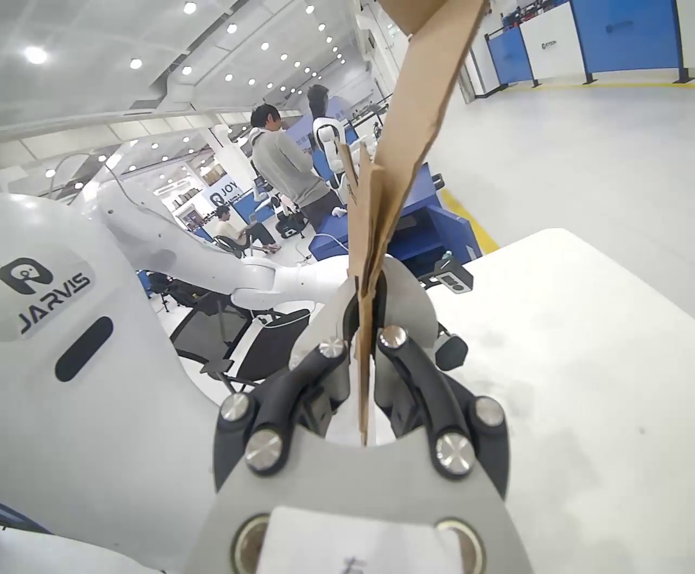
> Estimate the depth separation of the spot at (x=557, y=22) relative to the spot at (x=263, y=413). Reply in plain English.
Something like 3.07 m.
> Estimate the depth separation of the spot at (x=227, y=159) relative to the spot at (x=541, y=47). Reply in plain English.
Something like 2.34 m.
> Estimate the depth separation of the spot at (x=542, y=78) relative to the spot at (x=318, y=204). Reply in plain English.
Something like 2.10 m.
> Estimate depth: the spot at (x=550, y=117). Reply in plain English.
The depth is 3.04 m.
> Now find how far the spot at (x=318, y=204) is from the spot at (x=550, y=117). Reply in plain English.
My estimate is 3.21 m.
